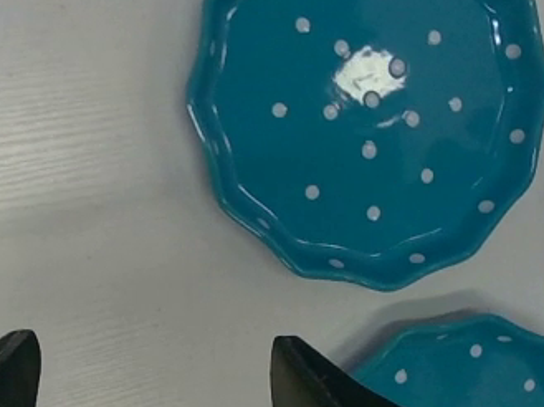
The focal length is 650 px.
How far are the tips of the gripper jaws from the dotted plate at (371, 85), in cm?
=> 23.9
